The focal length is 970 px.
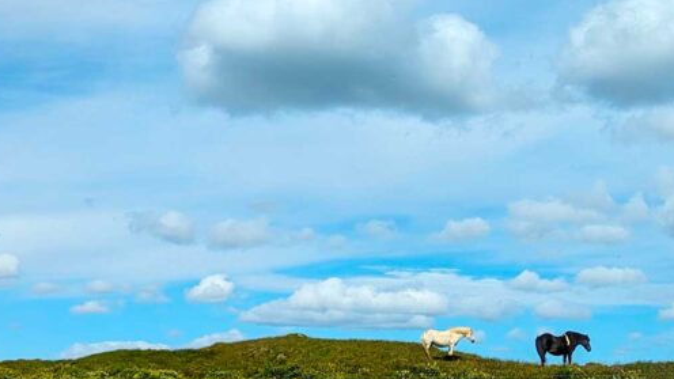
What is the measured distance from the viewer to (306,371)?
2180 inches

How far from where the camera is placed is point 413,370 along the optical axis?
185 feet

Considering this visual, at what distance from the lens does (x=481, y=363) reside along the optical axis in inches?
2398

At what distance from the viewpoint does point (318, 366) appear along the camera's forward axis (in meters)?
59.6

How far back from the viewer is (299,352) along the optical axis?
66269mm

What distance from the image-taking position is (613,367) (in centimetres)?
5698

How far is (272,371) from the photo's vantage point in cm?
5706
